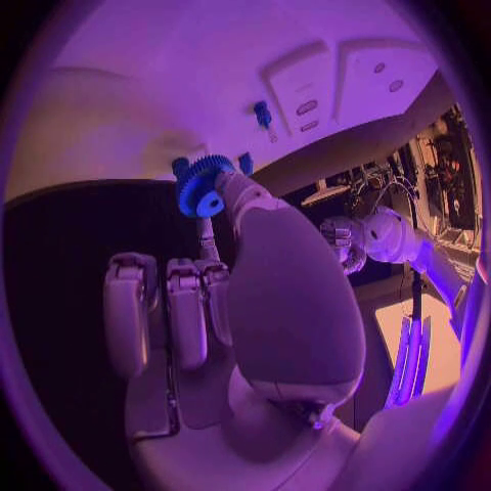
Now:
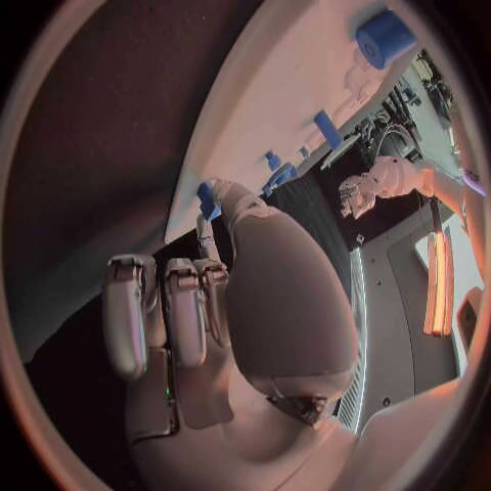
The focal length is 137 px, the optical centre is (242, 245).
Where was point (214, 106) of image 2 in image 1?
out of view
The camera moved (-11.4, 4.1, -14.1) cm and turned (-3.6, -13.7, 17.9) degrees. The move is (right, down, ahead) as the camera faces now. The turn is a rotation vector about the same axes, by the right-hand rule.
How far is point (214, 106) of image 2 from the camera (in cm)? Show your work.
In image 1: out of view, so can't triangulate
Depth by eye ≈ 5.8 cm
